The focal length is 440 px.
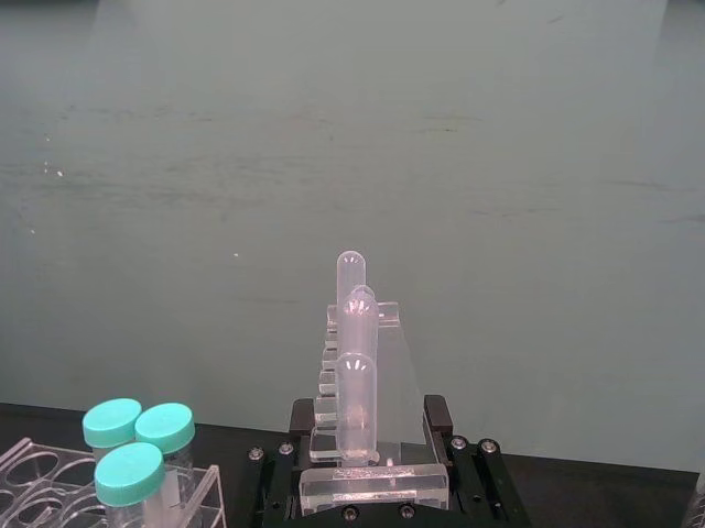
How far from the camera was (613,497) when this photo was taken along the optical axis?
0.360m

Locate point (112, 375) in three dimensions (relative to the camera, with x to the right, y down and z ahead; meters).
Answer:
(-0.502, 0.233, 0.909)

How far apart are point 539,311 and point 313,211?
0.421 meters

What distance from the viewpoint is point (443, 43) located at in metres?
0.614

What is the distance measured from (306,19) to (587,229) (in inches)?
20.95

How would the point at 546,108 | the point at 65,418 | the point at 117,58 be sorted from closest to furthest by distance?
the point at 65,418, the point at 546,108, the point at 117,58

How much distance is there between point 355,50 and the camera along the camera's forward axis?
63.3 cm

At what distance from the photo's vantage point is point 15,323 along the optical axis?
0.891 m

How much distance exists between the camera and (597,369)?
0.766 metres

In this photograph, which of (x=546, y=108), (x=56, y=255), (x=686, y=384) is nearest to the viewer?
(x=546, y=108)

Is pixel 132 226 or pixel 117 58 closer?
pixel 117 58

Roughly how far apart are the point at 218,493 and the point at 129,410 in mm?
91

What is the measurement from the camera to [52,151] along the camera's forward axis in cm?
75.6

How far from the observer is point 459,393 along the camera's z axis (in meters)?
0.831

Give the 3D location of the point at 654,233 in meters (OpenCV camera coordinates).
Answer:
(0.467, -0.049, 0.660)

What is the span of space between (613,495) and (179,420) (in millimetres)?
354

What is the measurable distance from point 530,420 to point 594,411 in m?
0.115

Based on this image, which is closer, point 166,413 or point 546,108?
point 166,413

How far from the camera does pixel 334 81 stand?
65.2 cm

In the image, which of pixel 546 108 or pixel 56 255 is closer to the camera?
pixel 546 108

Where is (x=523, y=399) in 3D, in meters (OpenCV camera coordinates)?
(0.327, 0.255, 0.816)

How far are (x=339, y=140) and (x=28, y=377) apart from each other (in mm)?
861

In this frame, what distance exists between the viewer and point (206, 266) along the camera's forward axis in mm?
794
